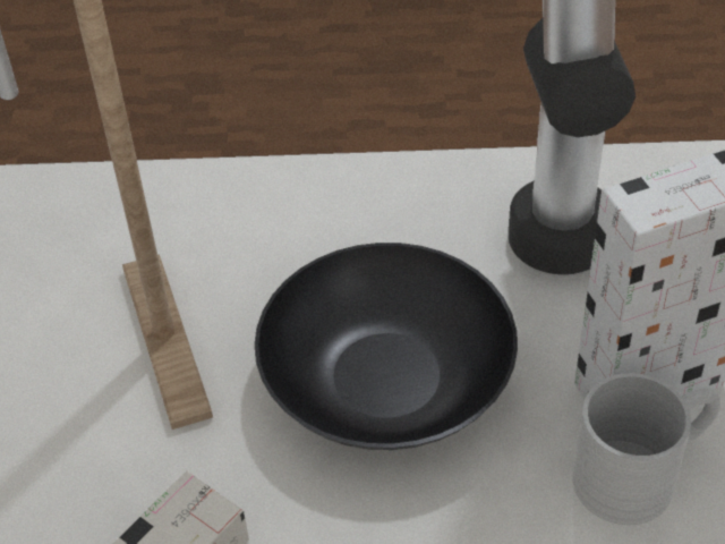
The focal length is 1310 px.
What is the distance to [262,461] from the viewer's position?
0.89m

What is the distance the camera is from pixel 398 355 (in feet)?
3.10

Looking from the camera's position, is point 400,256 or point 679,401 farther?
point 400,256

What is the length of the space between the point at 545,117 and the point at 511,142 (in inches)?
54.34

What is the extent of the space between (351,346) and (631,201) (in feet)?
0.86

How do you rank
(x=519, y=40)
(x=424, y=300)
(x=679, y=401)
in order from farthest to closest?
(x=519, y=40) > (x=424, y=300) > (x=679, y=401)

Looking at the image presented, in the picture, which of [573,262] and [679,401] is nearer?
[679,401]

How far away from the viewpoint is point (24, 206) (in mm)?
1067

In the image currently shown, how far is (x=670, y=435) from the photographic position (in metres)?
0.85

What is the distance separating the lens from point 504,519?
856 mm

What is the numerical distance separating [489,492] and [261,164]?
0.36m

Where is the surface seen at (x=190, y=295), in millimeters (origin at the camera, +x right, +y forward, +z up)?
(-131, 996, -18)

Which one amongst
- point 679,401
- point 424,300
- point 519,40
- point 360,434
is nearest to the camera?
point 679,401

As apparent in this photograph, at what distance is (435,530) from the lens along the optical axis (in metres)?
0.85

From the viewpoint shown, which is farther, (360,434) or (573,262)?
(573,262)

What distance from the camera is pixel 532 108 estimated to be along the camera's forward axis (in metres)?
2.34

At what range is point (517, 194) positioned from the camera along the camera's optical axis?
1.01 metres

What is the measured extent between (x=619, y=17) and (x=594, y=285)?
1.77m

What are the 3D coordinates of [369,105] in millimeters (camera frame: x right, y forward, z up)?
(13, 2362, 300)

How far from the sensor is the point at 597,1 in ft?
2.71

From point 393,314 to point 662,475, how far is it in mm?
243

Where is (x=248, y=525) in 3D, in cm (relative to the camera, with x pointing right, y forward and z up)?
(-7.5, 86.0, -16.7)

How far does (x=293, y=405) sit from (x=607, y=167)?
0.35 metres
